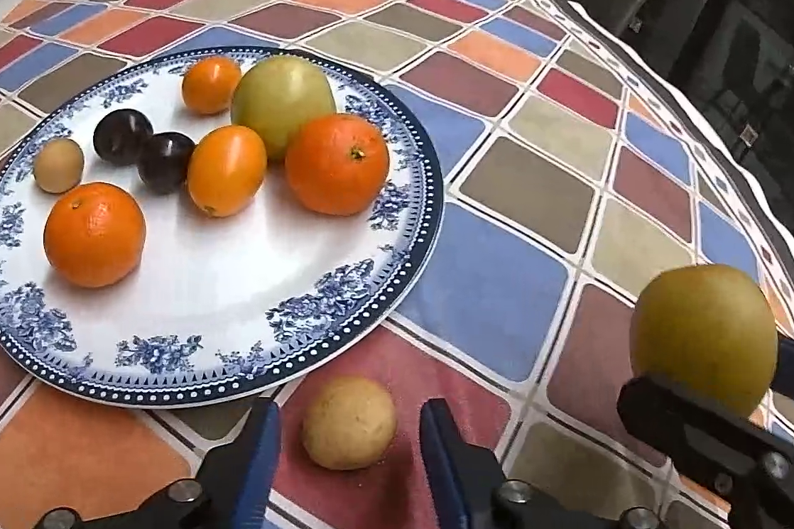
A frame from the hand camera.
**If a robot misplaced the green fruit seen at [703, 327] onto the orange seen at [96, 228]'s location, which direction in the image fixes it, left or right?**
right

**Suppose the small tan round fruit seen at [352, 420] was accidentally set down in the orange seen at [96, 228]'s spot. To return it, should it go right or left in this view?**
right

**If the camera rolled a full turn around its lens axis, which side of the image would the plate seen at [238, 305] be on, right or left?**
left

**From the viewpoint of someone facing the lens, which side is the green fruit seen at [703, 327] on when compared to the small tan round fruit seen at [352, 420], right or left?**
left

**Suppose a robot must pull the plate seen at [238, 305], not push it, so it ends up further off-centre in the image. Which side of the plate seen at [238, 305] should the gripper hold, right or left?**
left

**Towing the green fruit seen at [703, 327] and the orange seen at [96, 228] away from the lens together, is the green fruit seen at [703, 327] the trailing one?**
yes

